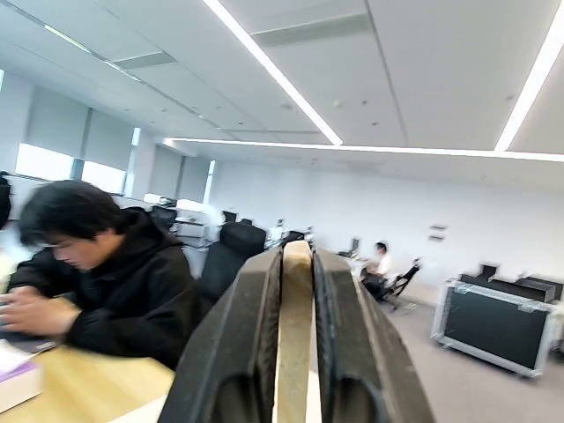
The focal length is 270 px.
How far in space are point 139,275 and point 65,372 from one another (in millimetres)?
264

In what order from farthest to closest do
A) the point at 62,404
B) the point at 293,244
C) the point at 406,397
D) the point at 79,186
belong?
the point at 79,186 > the point at 62,404 > the point at 293,244 > the point at 406,397

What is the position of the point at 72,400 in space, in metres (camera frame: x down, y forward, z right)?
(0.312, 0.487, -0.400)

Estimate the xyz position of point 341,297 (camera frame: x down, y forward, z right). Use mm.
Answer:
(16, 65, 13)

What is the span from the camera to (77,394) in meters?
0.502

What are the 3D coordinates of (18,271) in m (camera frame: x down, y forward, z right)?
(0.115, 0.756, -0.775)

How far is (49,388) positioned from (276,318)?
681 millimetres

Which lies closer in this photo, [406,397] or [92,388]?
[406,397]

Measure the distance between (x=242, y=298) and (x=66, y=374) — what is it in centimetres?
71.1

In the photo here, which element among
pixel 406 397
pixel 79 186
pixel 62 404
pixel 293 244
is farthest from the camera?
pixel 79 186

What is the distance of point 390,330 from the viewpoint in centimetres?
6.2

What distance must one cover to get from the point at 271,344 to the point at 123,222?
82.9cm

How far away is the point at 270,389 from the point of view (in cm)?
6.1

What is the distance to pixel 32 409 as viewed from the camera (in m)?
0.442

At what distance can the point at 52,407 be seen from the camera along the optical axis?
18.06 inches

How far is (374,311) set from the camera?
0.210 ft

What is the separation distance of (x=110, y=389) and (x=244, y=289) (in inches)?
25.70

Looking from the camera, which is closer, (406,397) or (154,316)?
(406,397)

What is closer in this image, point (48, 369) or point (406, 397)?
point (406, 397)

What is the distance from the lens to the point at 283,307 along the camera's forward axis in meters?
0.094

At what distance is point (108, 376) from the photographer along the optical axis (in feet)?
1.861

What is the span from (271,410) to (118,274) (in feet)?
2.758

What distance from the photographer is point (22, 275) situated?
0.748 meters
